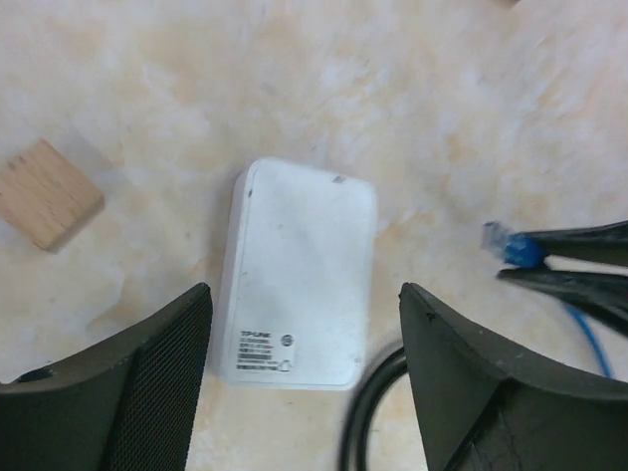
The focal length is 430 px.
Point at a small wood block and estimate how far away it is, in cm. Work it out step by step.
Pixel: (40, 193)
Endpoints: (10, 163), (74, 228)
Span in the image = √((74 - 10)² + (228 - 163)²) = 91 px
Physical span ≈ 3.1 cm
Distance from the camera = focal length · physical span / span in the image = 430 · 3.1 / 91 = 14.6 cm
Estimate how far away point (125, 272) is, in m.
0.19
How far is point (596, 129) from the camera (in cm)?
33.8
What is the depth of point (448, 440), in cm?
9.9
